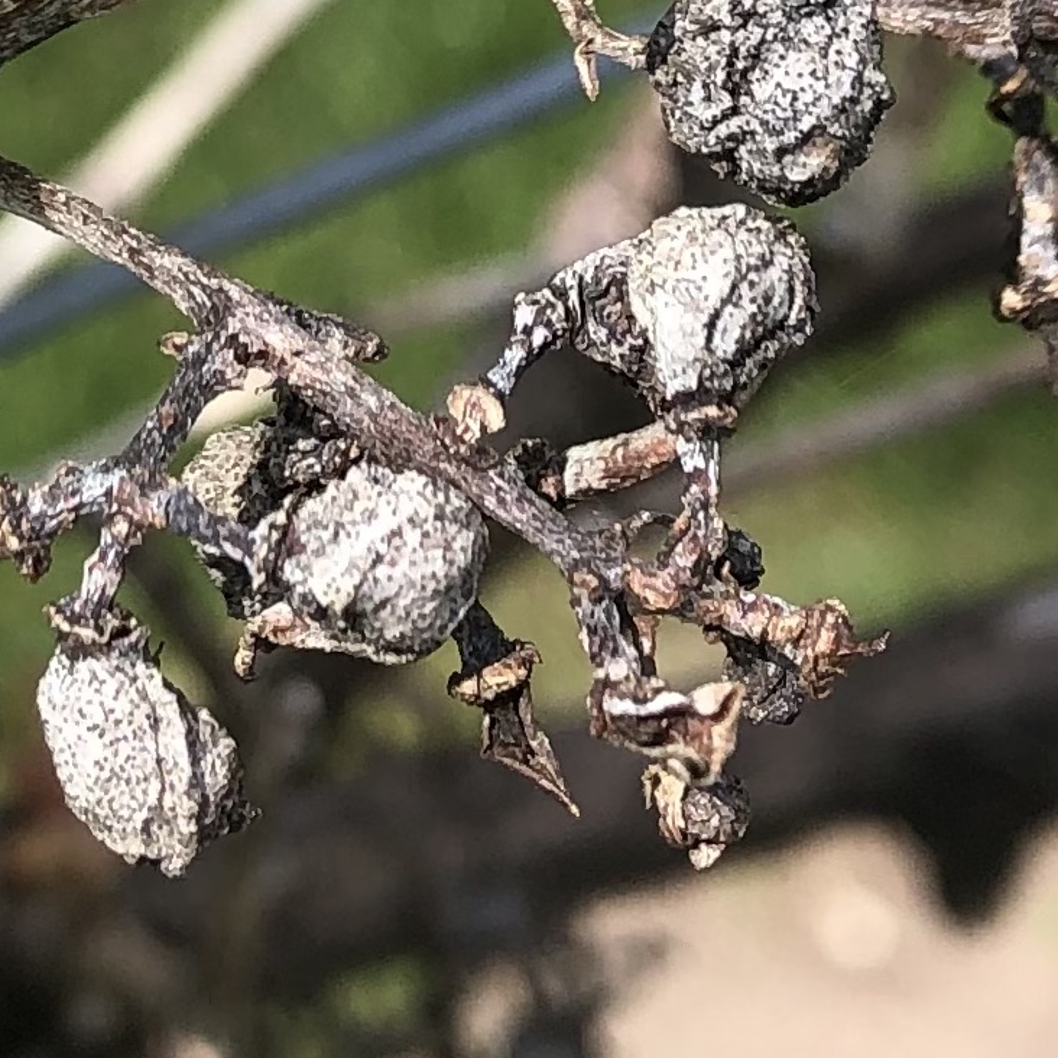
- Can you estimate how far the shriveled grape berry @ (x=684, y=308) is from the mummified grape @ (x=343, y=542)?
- ~0.5 inches
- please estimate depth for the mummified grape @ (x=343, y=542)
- ~4.5 inches
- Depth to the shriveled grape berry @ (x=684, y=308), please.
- ~4.6 inches
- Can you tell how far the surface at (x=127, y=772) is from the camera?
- ~4.6 inches
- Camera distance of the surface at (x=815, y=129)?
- ~4.6 inches
